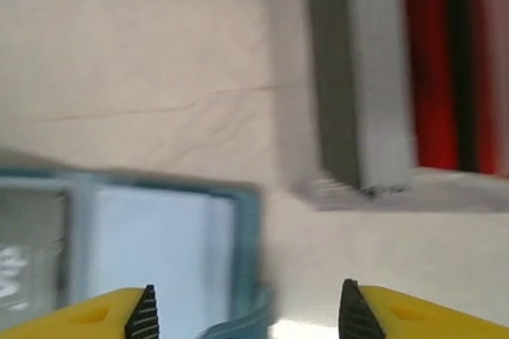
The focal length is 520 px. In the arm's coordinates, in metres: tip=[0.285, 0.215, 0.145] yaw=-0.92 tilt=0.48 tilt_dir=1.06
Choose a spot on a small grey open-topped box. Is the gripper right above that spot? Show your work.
Small grey open-topped box: pixel (289, 49)
Going straight down, the gripper lands at: (311, 192)
Error right in the picture ~ -0.009 m
Error up in the picture ~ 0.061 m
Picture right, in the arm's axes = (cos(yaw), sin(yaw)) = (cos(-0.92), sin(-0.92)) = (0.606, -0.796)
Picture up, in the arm's axes = (-sin(yaw), cos(yaw)) = (0.796, 0.606)
Move = error right * picture right + error up * picture up = -0.009 * (0.606, -0.796) + 0.061 * (0.796, 0.606) = (0.043, 0.044) m
Goal = tip + move = (0.285, 0.215) + (0.043, 0.044) = (0.328, 0.259) m
Distance to move = sqrt(0.043**2 + 0.044**2) = 0.062 m
Lined up (within 0.02 m)? 0.062 >= 0.02, so no
